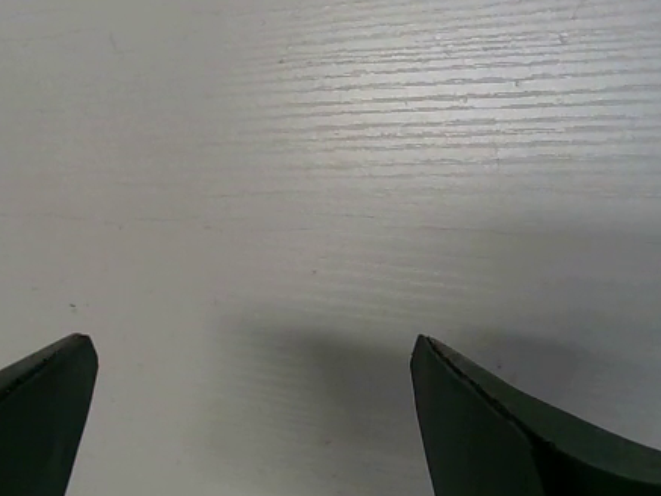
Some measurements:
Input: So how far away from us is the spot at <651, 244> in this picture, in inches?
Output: about 7.5 in
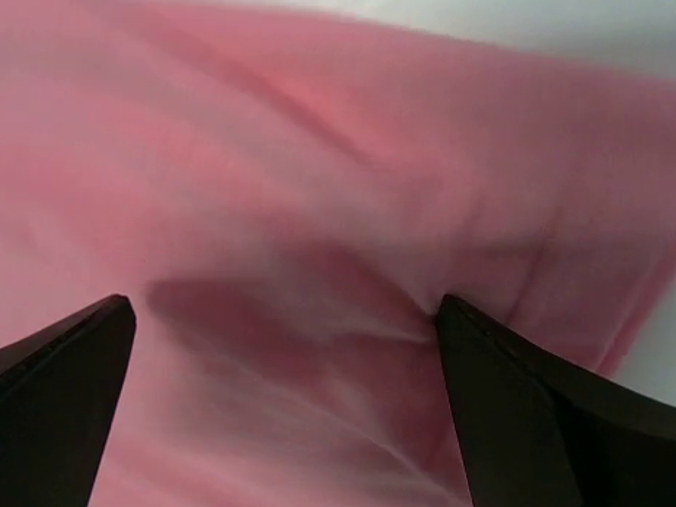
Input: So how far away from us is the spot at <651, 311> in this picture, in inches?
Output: about 5.4 in
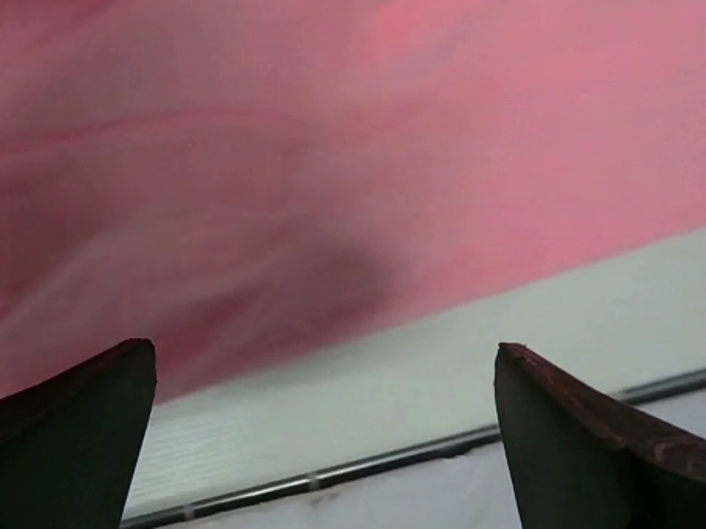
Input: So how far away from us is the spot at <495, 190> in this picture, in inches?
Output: about 7.6 in
